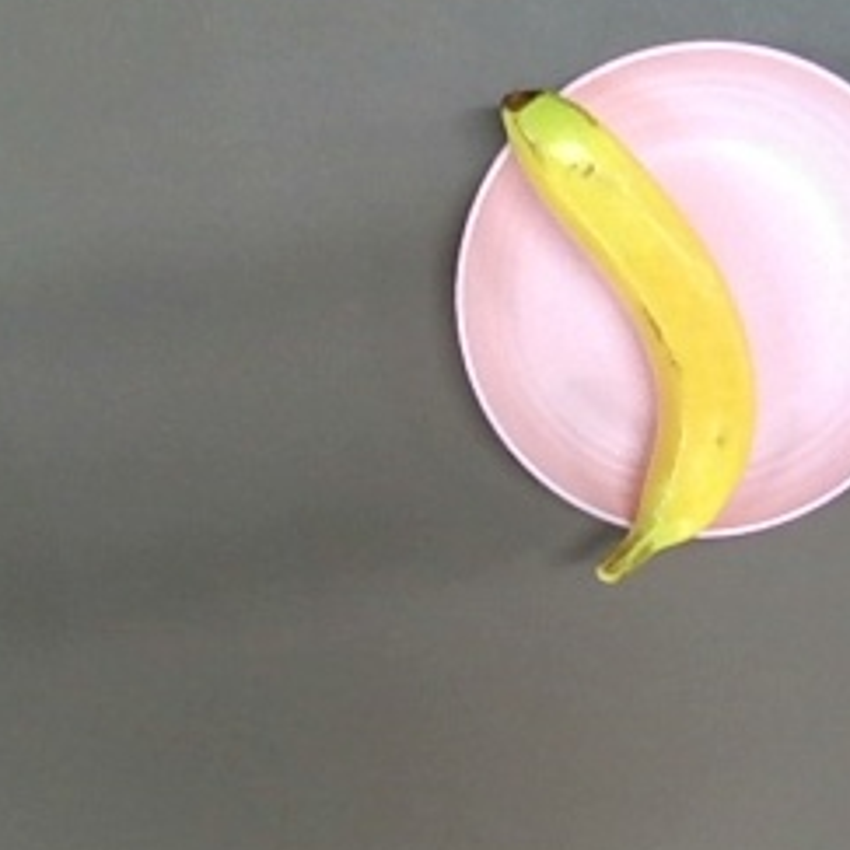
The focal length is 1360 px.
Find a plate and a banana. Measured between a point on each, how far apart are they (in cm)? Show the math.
Plate: pixel (837, 243), depth ≈ 54.8 cm
Banana: pixel (655, 316), depth ≈ 52.1 cm
Difference across the image ≈ 8.2 cm
Depth difference = 54.8 - 52.1 = 2.7 cm
Distance = sqrt(difference across the image^2 + depth difference^2) = sqrt(8.2^2 + 2.7^2) = 8.6 cm
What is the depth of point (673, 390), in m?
0.536
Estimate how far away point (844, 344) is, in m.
0.560
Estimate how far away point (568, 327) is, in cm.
55.6
